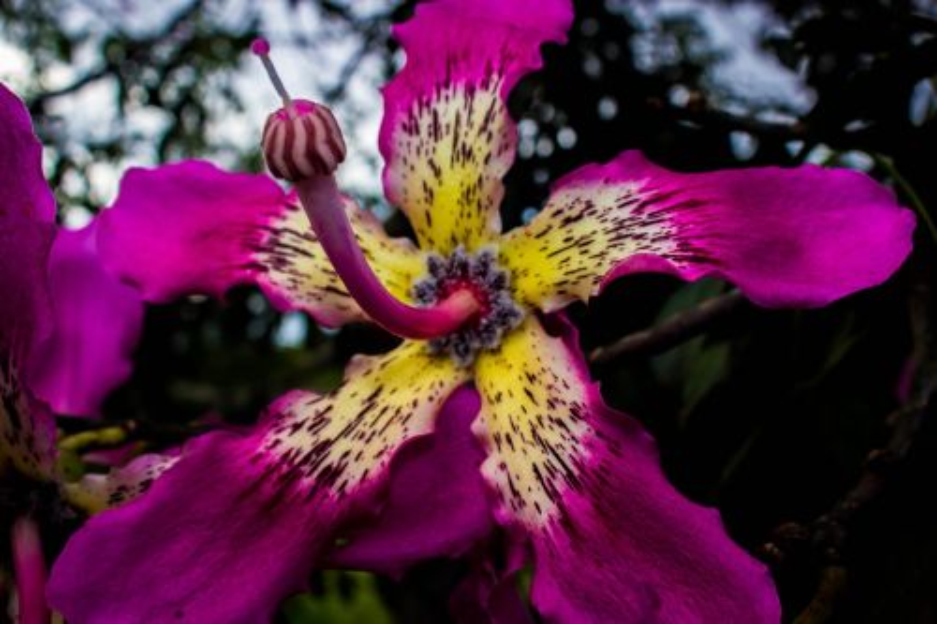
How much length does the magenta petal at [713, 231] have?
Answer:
61 millimetres.
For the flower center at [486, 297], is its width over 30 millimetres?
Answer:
No.
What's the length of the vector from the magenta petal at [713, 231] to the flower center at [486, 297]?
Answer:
I get 44 millimetres.
